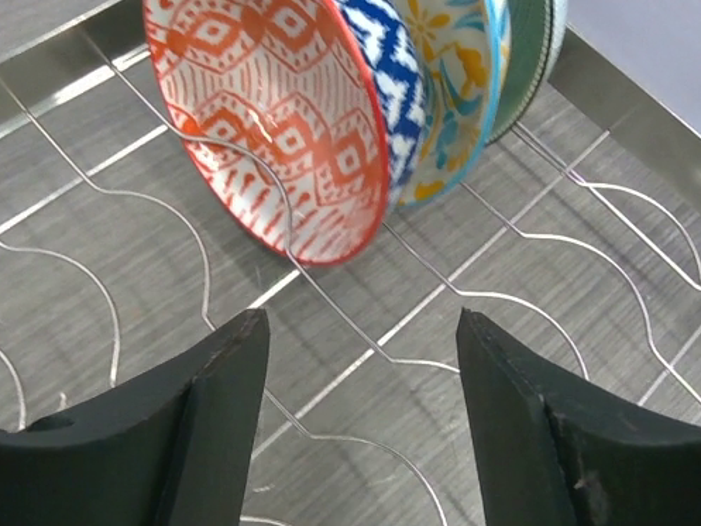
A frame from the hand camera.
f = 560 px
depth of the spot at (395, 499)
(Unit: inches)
8.9 in or so.
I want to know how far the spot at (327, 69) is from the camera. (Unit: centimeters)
I'd estimate 21.8 cm.
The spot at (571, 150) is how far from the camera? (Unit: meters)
0.300 m from the camera.
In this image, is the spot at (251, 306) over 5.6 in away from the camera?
yes
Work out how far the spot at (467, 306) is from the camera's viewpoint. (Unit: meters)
The camera is 0.261 m from the spot at (467, 306).
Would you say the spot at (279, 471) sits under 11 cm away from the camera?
no
